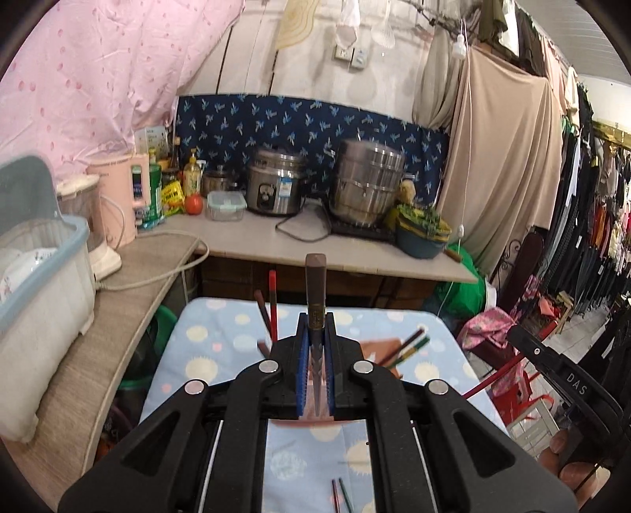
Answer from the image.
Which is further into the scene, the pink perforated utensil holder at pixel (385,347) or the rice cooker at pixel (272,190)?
rice cooker
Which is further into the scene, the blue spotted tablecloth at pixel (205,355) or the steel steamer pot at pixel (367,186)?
steel steamer pot
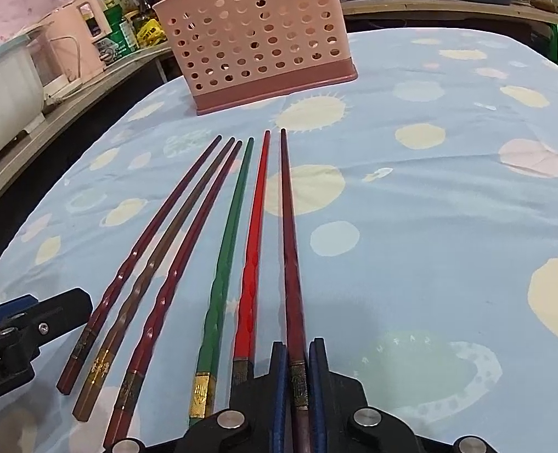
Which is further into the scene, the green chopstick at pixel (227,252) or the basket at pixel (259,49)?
basket
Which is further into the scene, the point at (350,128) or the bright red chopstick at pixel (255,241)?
point at (350,128)
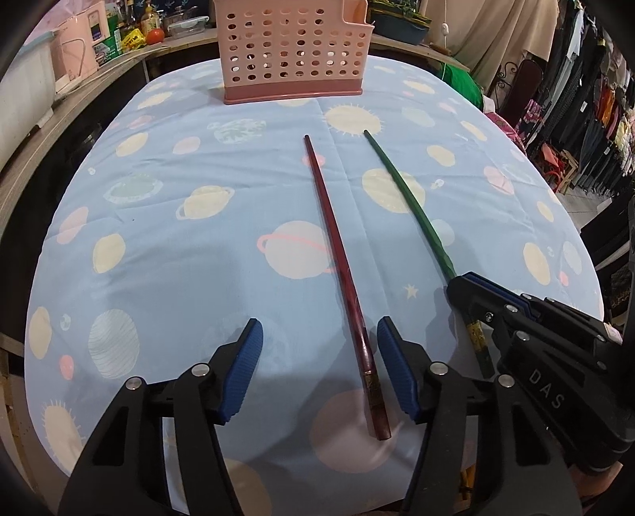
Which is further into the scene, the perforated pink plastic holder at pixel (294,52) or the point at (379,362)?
perforated pink plastic holder at pixel (294,52)
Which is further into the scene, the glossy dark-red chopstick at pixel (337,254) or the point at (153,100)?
point at (153,100)
